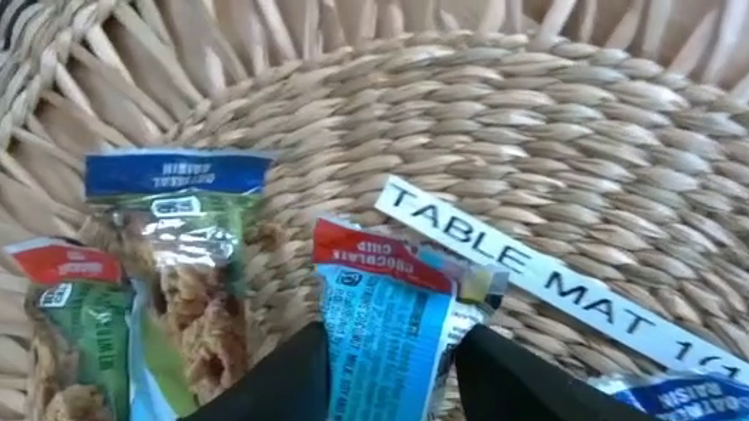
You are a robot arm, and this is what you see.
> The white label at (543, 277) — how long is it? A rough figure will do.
about 0.09 m
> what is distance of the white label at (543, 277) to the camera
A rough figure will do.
about 0.11 m
